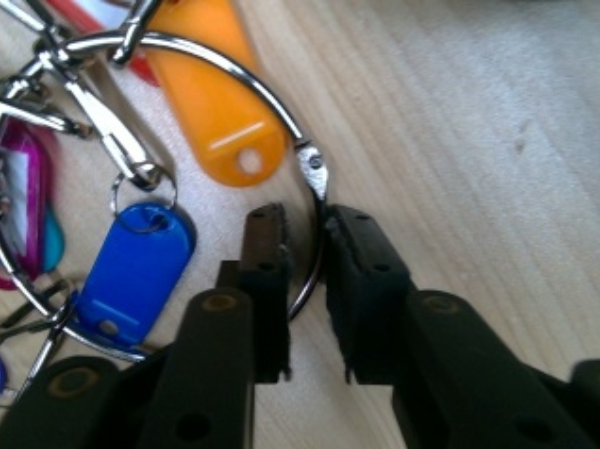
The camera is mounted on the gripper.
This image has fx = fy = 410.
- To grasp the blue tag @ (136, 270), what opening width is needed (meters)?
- Somewhere near 0.022m.
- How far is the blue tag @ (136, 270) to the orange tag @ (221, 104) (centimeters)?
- Close to 5.0cm.
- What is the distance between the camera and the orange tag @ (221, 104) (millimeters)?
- I'd say 93mm.
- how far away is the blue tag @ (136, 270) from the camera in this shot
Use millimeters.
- 111mm or so.
